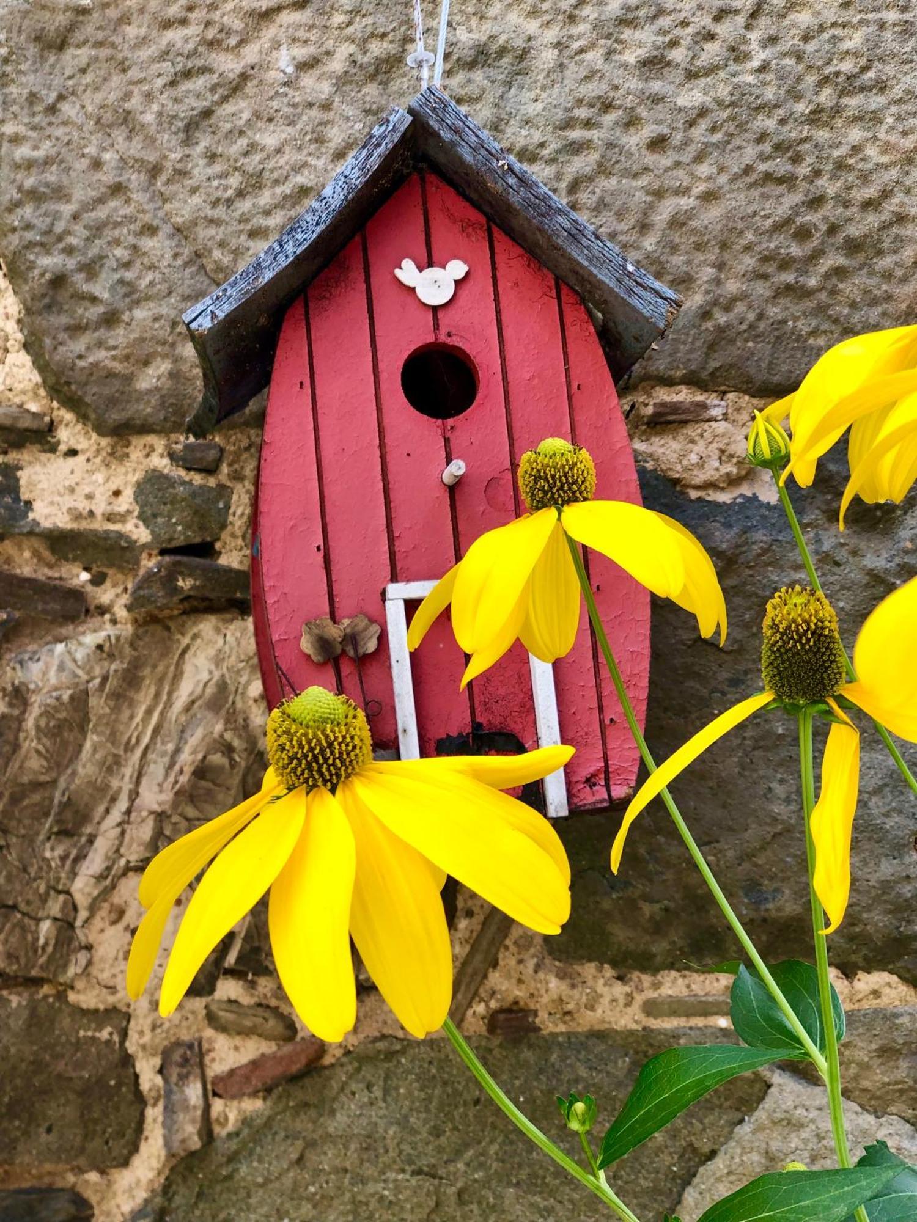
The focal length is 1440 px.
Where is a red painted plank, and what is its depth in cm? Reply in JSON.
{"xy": [528, 430], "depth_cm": 47.6}
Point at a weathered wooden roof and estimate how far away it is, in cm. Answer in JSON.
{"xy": [352, 204], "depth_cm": 46.5}
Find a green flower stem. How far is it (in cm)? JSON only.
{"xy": [683, 825], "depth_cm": 38.1}
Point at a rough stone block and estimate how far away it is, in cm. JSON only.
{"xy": [188, 588], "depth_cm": 54.5}
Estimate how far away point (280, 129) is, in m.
0.567
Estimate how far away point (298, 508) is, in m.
0.465
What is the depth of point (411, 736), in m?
0.453
